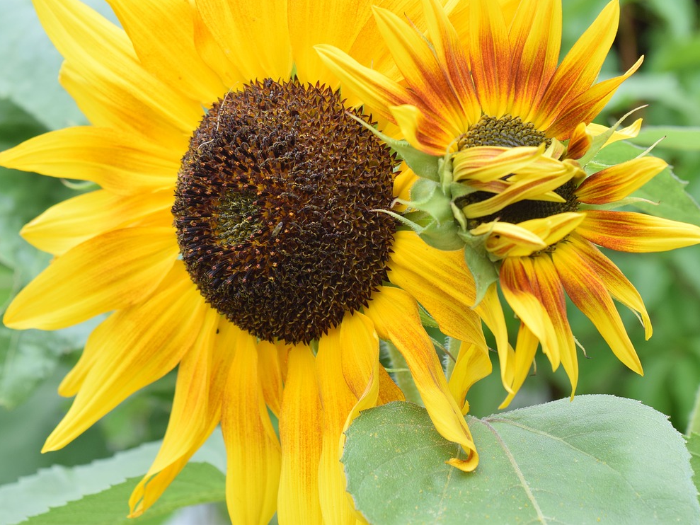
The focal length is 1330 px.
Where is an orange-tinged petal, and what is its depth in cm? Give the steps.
Position in the image: (190, 409)
Edge pixels: (137, 516), (226, 322)
Apparent size = sqrt((226 - 137)^2 + (516 - 322)^2) = 213 px
Physical size: about 6.3 cm
Depth = focal length * physical size / apparent size = 1330 * 6.3 / 213 = 39.3 cm
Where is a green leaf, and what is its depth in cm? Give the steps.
Position in the image: (523, 466)
Edge pixels: (346, 466), (689, 466)
Apparent size = 689 - 346 = 343 px
Physical size: about 8.6 cm
Depth = focal length * physical size / apparent size = 1330 * 8.6 / 343 = 33.3 cm
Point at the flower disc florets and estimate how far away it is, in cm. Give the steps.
Position in the image: (284, 209)
Edge pixels: (275, 81), (294, 342)
Apparent size = sqrt((294 - 275)^2 + (342 - 81)^2) = 262 px
Physical size: about 7.4 cm
Depth = focal length * physical size / apparent size = 1330 * 7.4 / 262 = 37.6 cm
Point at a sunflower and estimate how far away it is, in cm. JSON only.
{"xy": [517, 156], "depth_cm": 31.3}
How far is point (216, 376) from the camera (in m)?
0.400
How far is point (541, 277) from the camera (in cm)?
32.6
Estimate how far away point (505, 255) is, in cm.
32.2
